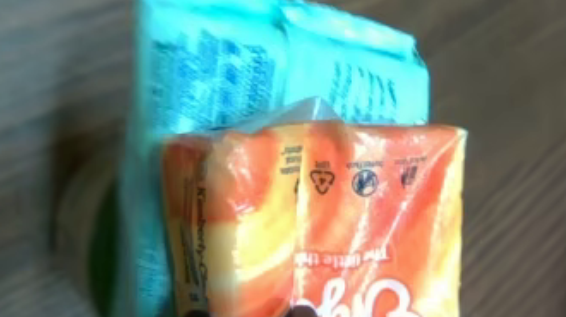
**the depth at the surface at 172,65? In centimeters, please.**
10.7

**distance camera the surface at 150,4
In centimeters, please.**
10.9

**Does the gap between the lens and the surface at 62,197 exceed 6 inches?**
Yes

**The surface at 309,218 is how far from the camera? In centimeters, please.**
9.4

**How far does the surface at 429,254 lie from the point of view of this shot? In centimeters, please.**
10.5

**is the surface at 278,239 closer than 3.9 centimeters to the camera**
No

